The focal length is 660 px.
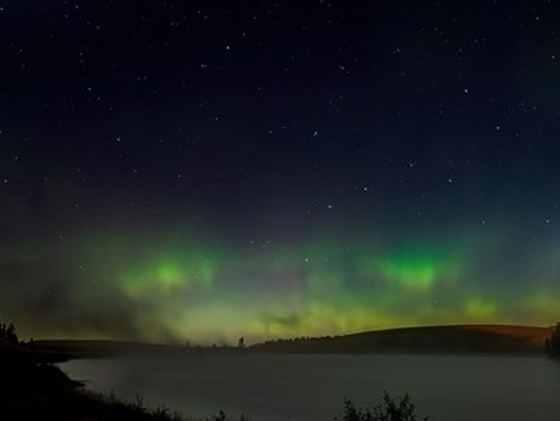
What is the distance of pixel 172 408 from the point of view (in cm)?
6442

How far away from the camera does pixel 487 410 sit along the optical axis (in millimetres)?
71988

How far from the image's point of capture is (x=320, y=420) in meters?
57.5

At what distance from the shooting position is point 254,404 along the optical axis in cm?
7718

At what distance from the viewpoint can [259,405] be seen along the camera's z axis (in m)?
75.5

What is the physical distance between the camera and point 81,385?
3002 inches

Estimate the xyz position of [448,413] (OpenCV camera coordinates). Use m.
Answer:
(17.90, 21.58, 69.02)

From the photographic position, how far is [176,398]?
265ft

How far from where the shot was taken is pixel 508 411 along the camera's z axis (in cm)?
7122

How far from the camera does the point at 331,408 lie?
7164 centimetres
